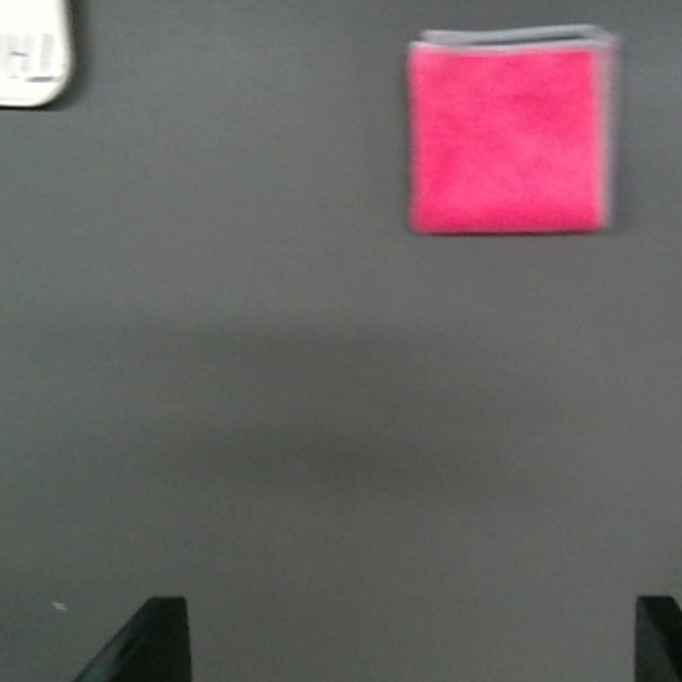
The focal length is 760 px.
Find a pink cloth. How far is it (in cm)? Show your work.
Pixel: (510, 116)
Opposite edges: (413, 131), (610, 131)
Span in pixels = 610 − 413 = 197 px
Actual span ≈ 12.0 cm
Depth = focal length × actual span / span in pixels = 760 × 12.0 / 197 = 46.3 cm
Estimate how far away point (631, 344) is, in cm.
50.4
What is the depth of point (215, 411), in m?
0.560
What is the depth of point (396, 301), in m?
0.520
